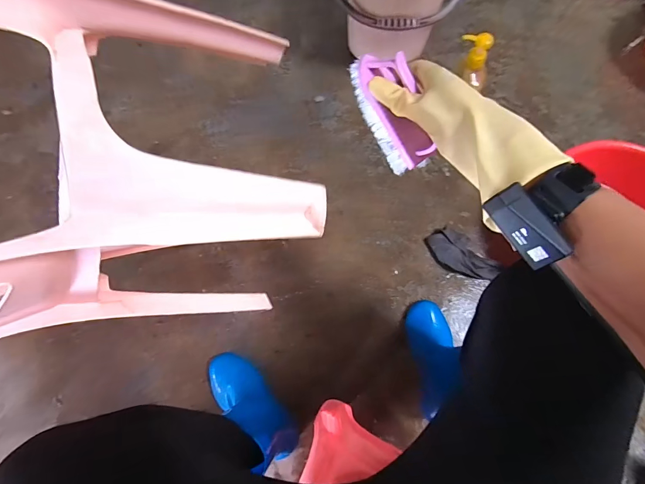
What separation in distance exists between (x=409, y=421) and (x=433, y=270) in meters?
0.326

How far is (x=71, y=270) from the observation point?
0.363m

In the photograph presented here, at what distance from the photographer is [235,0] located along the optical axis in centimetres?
111.3

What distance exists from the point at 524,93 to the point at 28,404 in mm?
1406

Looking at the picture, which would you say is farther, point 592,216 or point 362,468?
point 362,468

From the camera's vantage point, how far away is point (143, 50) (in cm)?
93.7

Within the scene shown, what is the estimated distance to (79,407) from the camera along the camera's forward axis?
705mm

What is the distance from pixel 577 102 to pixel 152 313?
1.257 metres

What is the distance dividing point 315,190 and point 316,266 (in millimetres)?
366

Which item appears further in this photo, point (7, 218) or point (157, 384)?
point (7, 218)

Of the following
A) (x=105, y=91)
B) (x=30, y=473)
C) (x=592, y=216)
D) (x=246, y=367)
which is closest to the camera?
(x=592, y=216)

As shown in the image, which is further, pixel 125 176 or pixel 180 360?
pixel 180 360

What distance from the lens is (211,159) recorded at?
0.882 metres

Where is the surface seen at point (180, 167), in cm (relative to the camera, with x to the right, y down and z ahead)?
(-16.2, -8.5, 37.6)

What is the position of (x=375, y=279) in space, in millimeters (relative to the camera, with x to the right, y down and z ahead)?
(124, 88, 779)

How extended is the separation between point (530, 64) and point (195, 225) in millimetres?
982

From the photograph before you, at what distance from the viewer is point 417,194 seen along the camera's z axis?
0.825 m

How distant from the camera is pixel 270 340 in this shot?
0.731 meters

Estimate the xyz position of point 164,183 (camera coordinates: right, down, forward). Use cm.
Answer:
(-17.7, -6.6, 37.1)

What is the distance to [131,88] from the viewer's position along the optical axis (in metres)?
0.958

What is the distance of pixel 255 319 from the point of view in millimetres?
736

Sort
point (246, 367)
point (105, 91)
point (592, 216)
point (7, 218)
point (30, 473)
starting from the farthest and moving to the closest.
1. point (105, 91)
2. point (7, 218)
3. point (246, 367)
4. point (30, 473)
5. point (592, 216)

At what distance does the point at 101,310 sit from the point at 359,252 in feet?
1.732
